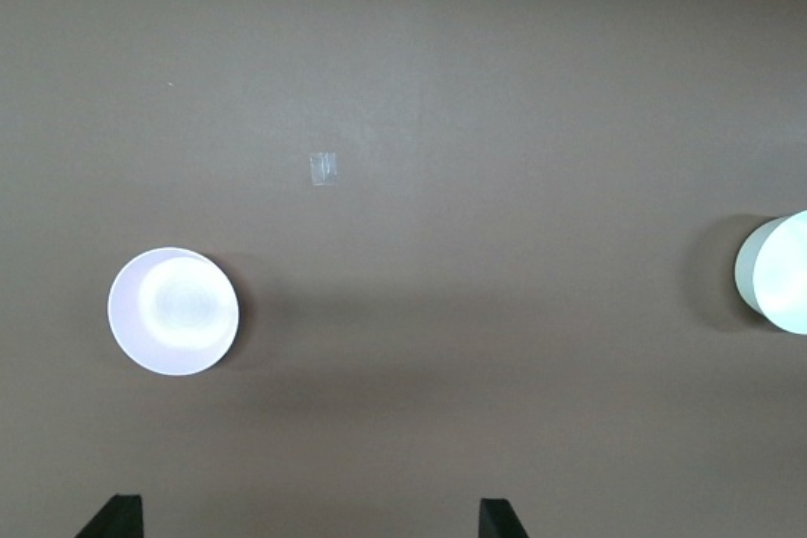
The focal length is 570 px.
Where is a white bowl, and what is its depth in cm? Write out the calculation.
Position in the image: (174, 312)
Edge pixels: (108, 310), (238, 310)
Size in the image = 238 - 108 = 130 px
True size: about 12.2 cm
Distance = focal length * true size / size in the image = 570 * 12.2 / 130 = 53.5 cm
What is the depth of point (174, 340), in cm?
57.2
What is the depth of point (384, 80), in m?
0.535
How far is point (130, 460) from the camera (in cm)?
59.9
